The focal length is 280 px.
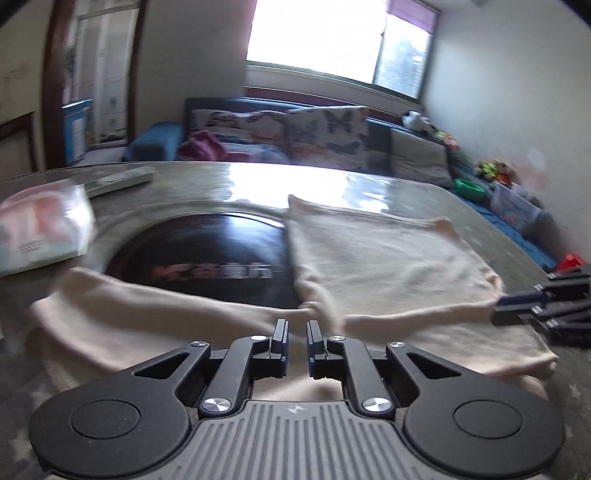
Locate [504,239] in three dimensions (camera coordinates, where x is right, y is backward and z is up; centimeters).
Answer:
(45.5, -47.7, 4.4)

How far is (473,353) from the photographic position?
7.93 inches

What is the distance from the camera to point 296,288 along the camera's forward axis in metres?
0.251

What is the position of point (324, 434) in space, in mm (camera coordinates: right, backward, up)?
(6, -52, -39)

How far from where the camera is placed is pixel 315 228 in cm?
34.0

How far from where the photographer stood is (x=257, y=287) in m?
0.246

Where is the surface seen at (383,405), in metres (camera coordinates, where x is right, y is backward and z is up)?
(0.022, -0.061, -0.037)

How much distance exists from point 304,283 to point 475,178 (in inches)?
93.39

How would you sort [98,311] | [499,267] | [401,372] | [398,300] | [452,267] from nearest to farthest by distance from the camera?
1. [401,372]
2. [98,311]
3. [398,300]
4. [452,267]
5. [499,267]

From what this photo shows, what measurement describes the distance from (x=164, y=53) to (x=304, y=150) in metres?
1.213

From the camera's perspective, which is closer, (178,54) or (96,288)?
(96,288)

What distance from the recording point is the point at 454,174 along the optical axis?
83.59 inches

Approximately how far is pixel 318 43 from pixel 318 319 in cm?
287.1

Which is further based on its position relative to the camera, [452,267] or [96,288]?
[452,267]

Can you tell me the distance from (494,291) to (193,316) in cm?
34.9

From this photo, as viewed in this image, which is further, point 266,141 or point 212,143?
point 266,141

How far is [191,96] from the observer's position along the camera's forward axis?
152.3cm

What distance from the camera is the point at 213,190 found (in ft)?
1.288

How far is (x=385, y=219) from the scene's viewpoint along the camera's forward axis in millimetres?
404

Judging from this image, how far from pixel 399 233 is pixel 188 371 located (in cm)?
35.7

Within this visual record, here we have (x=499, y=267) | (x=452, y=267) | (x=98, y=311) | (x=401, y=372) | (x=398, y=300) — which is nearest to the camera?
(x=401, y=372)

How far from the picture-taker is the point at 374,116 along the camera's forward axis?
2.273 metres

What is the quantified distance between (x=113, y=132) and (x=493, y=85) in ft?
15.304
